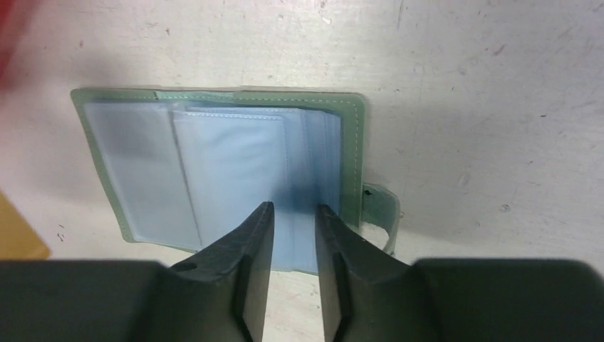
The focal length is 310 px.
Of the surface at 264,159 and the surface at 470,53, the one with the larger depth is the surface at 264,159.
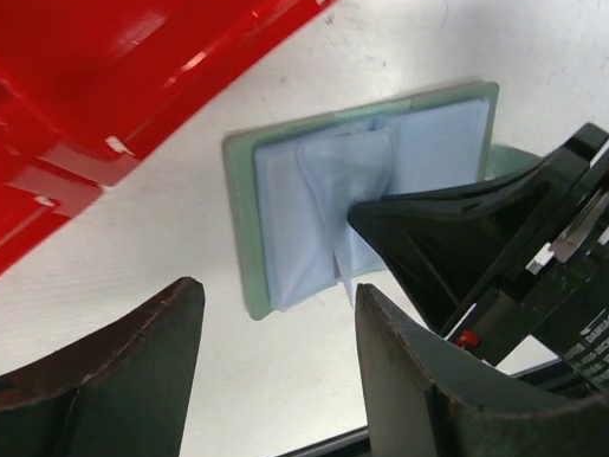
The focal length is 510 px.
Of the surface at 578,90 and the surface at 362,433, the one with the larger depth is the surface at 362,433.
